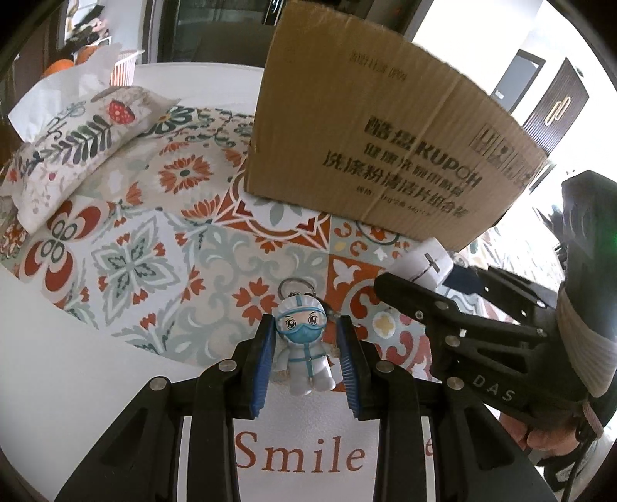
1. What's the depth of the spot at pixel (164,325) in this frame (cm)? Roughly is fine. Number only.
12
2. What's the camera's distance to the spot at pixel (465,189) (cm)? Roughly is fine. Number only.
15
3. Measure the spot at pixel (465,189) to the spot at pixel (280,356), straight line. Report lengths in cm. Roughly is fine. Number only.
18
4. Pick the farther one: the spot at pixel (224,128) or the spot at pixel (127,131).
spot at pixel (224,128)
